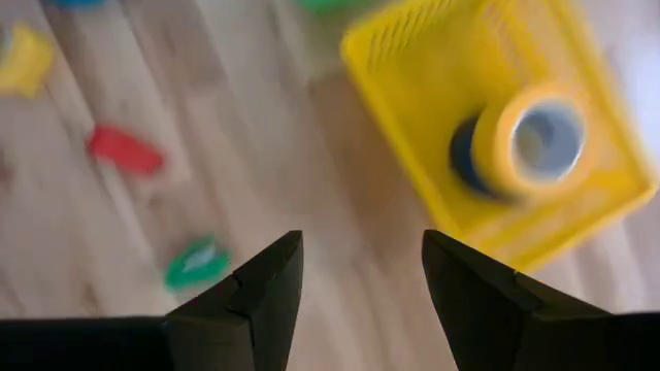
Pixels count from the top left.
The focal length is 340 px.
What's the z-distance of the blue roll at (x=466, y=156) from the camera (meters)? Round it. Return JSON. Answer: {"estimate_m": 0.20}
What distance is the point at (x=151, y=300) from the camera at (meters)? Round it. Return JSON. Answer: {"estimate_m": 0.22}
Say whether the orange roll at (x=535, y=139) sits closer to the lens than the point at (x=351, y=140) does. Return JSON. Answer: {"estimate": true}
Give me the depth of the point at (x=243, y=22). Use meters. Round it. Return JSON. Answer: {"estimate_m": 0.21}
